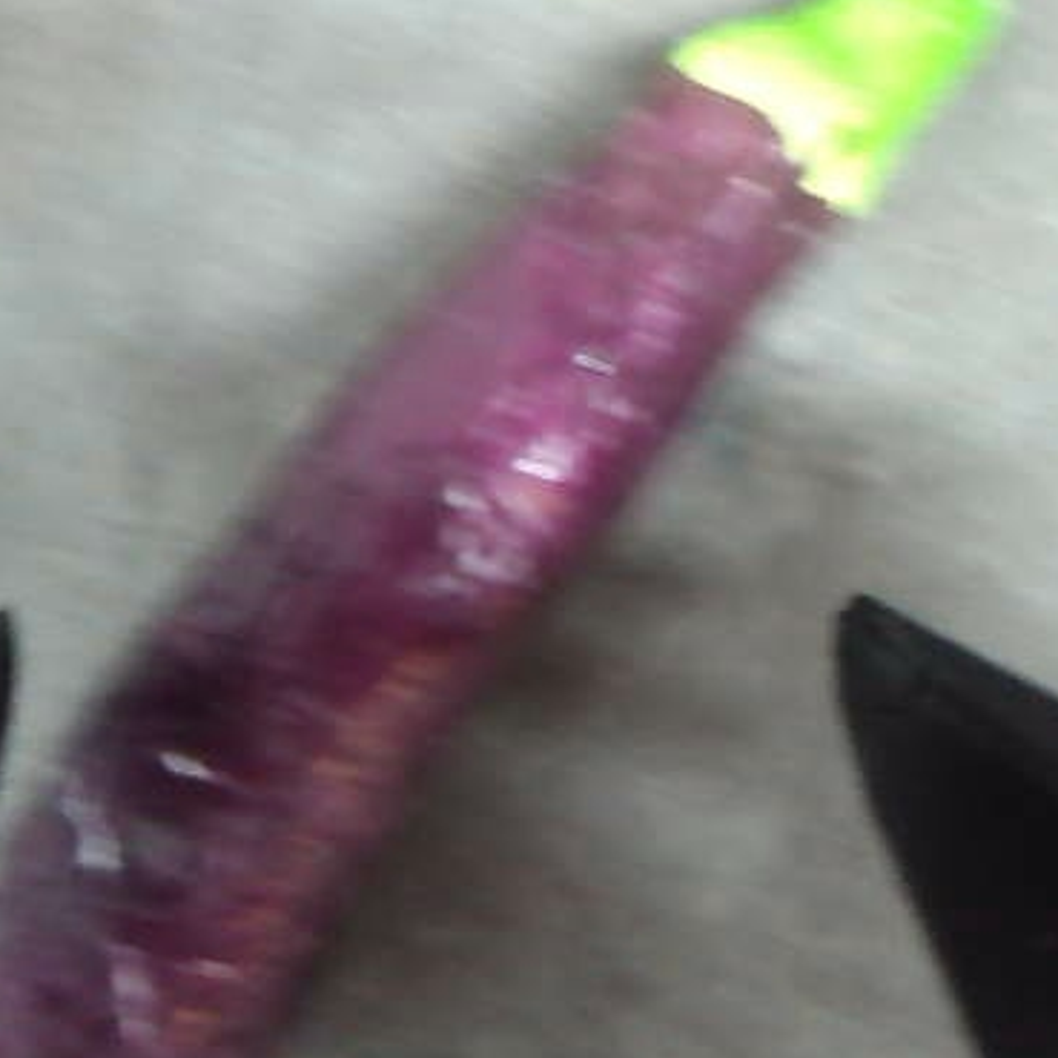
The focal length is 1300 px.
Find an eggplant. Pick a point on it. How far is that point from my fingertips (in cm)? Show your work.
Where the fingertips would meet: pixel (425, 646), depth: about 13.3 cm
Eggplant: pixel (159, 904), depth: about 14.0 cm
Ahead = object depth - fingertip depth = 14.0 - 13.3 = 0.7 cm
Right of the fingertips: about -2.8 cm
Down from the fingertips: about 2.9 cm
Straight-line distance = sqrt(ahead^2 + right^2 + down^2) = sqrt(0.7^2 + (-2.8)^2 + 2.9^2) = 4.1 cm
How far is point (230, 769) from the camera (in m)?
0.14
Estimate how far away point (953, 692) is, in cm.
9.6
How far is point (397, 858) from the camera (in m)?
0.17
